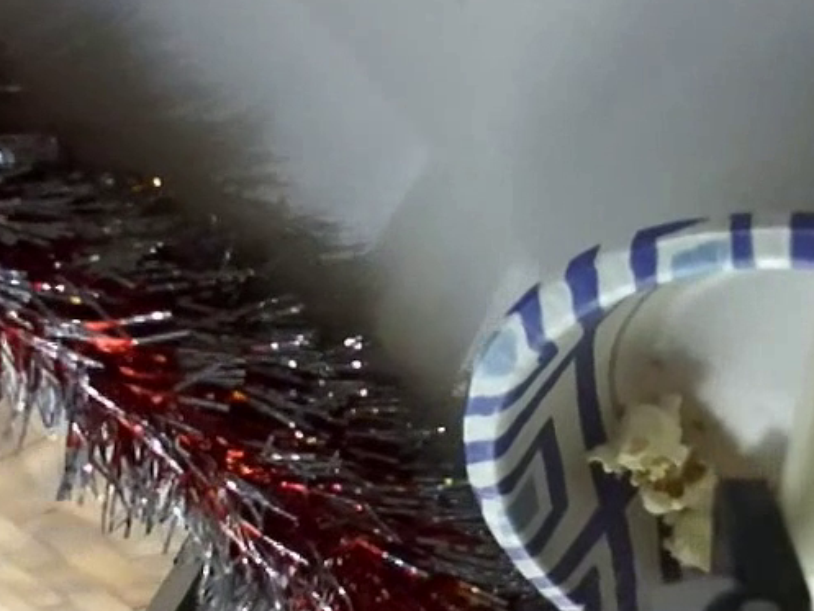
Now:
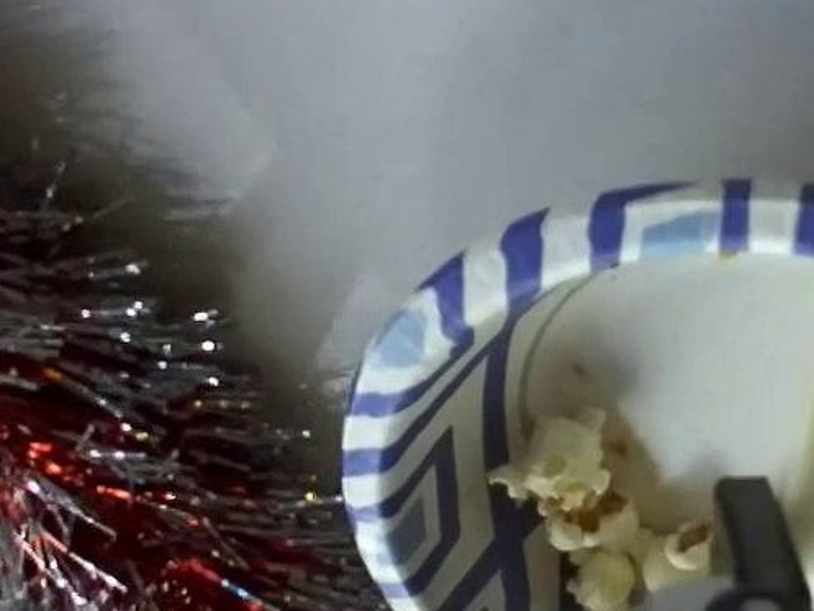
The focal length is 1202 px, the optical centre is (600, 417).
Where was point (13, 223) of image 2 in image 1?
[202, 282]
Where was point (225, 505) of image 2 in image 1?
[380, 491]
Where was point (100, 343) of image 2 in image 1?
[274, 369]
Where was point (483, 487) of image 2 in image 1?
[585, 464]
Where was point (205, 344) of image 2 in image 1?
[354, 364]
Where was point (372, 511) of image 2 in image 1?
[492, 490]
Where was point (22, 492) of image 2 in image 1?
[223, 490]
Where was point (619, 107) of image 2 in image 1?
[663, 150]
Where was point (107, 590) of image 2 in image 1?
[294, 565]
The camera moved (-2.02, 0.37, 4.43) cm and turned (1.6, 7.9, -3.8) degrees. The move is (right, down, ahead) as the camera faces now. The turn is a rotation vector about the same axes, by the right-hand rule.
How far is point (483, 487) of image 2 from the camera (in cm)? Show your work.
Match in image 1: (585, 464)
Lens distortion: small
Without the rotation = (585, 464) rotated by (-1.6, -7.9, 3.8) degrees = (414, 492)
Shift in x = 414 - 483 = -69 px
Pixels from centre = 414 - 600 = -186 px
Depth = (focal length * move right - pixels from centre * move ahead) / shift = (1202 * (-2.02) - (-186) * 4.43) / (-69) = (-2428.04 - (-823.98)) / (-69) = -1604.06 / (-69) = 23.2 cm
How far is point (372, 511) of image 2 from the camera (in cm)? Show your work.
Match in image 1: (492, 490)
Lens distortion: small
Without the rotation = (492, 490) rotated by (-1.6, -7.9, 3.8) degrees = (316, 513)
Shift in x = 316 - 372 = -56 px
Pixels from centre = 316 - 600 = -284 px
Depth = (focal length * move right - pixels from centre * move ahead) / shift = (1202 * (-2.02) - (-284) * 4.43) / (-56) = (-2428.04 - (-1258.12)) / (-56) = -1169.92 / (-56) = 20.9 cm
